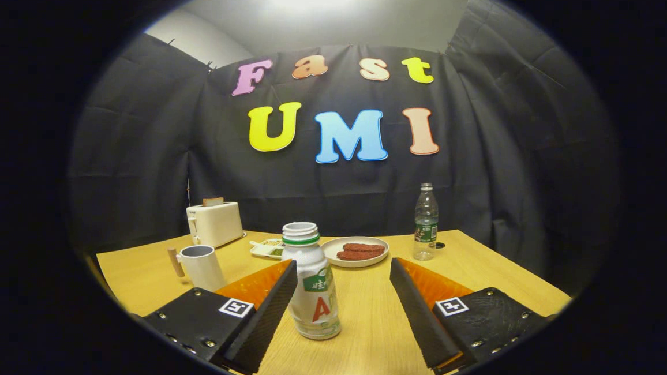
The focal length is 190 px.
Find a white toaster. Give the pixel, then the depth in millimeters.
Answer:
[214, 222], 604 millimeters

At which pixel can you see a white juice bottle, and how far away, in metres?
(314, 285), 0.163 metres

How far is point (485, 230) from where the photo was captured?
706 mm

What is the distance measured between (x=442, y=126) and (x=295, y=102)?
2.668ft

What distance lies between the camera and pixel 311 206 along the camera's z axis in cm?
91.2

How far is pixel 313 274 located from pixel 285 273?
1.85 inches

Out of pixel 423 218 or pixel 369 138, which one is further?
pixel 369 138

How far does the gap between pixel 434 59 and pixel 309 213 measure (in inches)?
54.68

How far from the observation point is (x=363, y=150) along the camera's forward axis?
2.902 feet

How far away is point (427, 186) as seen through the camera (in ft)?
1.47

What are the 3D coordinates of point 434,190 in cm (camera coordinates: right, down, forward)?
(49.2, 1.4, 83.6)

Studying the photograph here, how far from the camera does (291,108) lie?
3.082ft

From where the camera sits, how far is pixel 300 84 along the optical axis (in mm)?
939

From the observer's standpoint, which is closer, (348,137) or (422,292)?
(422,292)

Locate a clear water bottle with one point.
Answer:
(425, 222)

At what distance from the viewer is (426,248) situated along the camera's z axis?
432 mm

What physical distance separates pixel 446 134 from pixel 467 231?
590 mm

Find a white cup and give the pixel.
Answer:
(202, 266)

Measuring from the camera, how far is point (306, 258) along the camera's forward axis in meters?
0.17

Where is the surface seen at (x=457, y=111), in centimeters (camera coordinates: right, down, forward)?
(68.1, -49.2, 80.3)

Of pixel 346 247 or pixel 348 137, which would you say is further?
pixel 348 137

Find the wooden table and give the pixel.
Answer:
(370, 341)
